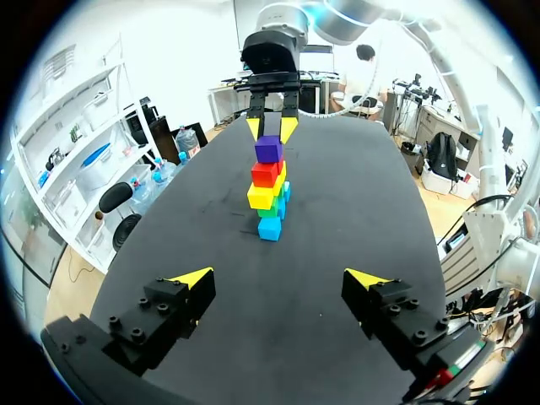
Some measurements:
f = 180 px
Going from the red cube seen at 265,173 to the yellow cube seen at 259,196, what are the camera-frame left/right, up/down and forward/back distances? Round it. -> left: 1 centimetre, down: 3 centimetres and forward: 1 centimetre
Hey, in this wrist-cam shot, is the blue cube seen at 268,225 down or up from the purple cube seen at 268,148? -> down
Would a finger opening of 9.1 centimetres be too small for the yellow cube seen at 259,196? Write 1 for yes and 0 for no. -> 0
